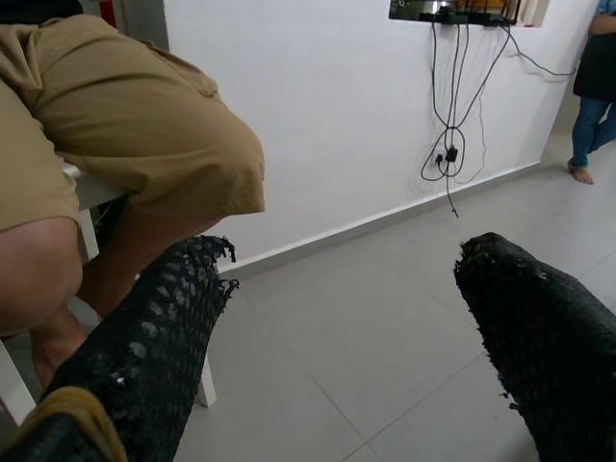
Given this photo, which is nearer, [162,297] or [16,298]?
[162,297]

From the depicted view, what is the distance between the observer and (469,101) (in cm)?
169.5

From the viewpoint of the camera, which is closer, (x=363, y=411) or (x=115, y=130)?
(x=115, y=130)

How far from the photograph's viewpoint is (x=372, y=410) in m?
0.99

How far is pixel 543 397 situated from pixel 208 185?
0.49m

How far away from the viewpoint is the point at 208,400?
3.205ft

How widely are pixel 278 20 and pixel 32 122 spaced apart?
2.598ft

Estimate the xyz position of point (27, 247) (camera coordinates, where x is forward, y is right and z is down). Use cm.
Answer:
(33.4, -23.2, 1.9)

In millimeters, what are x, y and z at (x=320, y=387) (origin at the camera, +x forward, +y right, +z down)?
(1047, 47, 435)

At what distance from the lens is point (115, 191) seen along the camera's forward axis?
1.846ft

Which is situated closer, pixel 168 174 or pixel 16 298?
pixel 16 298

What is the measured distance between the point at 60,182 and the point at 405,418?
929 mm

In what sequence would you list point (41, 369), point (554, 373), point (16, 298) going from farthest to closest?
point (41, 369) > point (16, 298) > point (554, 373)

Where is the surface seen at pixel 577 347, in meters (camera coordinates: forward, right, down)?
(0.063, 0.045, 0.020)

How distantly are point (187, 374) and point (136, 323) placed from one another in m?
0.02

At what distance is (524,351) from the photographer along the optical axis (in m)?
0.07

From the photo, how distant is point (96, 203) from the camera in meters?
0.57

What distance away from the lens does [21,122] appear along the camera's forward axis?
1.419 ft

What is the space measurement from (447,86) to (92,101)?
1.42m

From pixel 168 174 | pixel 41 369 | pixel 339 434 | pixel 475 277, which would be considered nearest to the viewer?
pixel 475 277

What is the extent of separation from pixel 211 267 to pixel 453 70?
1.71m

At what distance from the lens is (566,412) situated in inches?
2.54

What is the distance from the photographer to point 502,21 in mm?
1566
